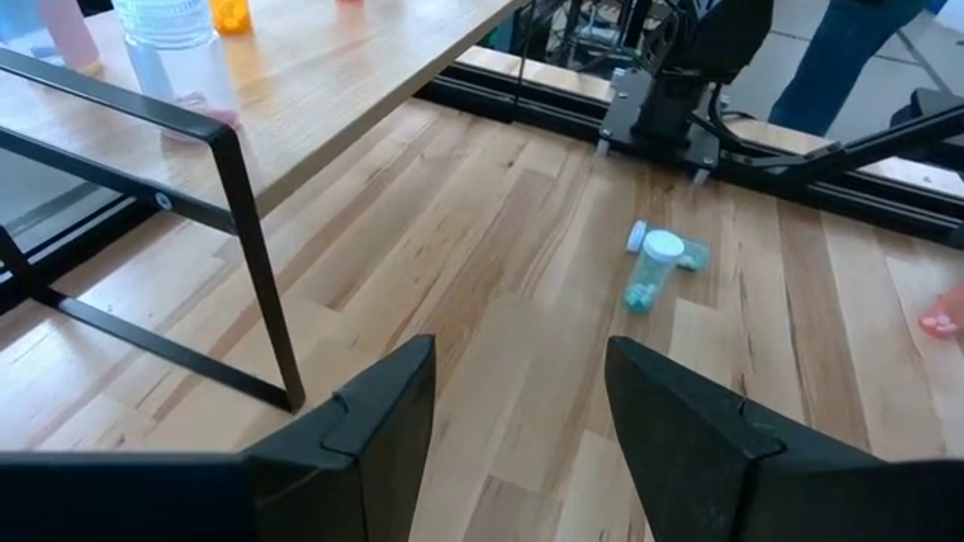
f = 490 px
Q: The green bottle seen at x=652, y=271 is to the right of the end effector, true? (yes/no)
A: yes
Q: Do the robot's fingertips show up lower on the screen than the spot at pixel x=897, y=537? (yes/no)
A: no
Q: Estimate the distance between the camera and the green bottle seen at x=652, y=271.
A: about 345 millimetres
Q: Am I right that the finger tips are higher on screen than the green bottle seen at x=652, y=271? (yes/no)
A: no
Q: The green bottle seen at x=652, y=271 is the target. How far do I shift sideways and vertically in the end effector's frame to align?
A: right 107 millimetres, down 60 millimetres
